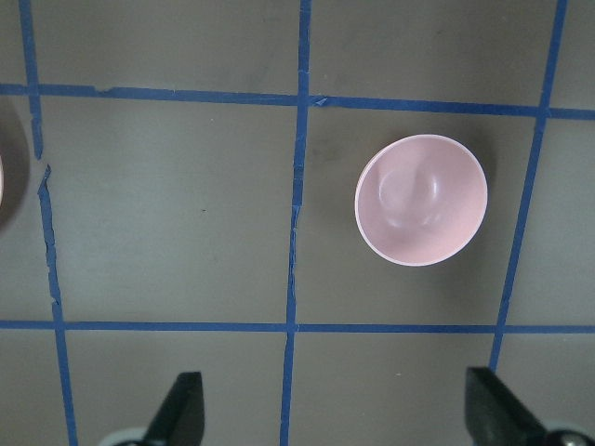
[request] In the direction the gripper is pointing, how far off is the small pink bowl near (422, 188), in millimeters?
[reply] 275
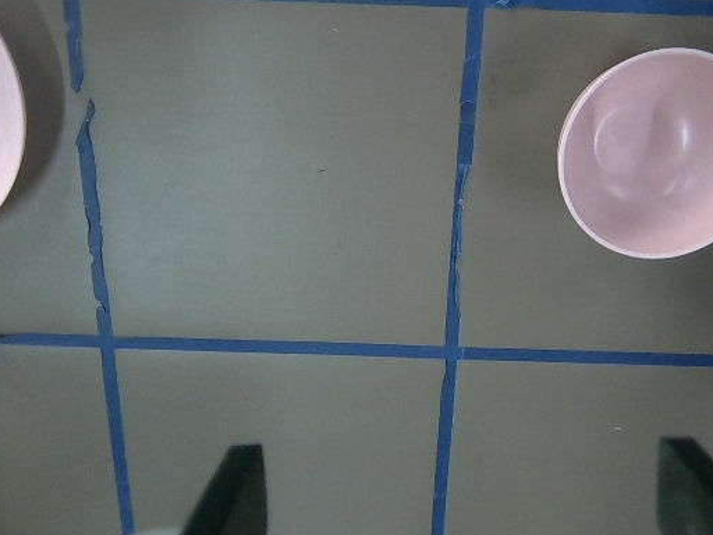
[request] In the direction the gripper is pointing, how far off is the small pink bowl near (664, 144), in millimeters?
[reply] 256
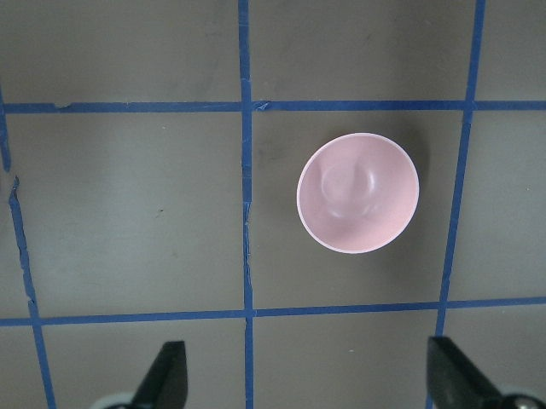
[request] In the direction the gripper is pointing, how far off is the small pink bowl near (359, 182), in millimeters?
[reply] 272
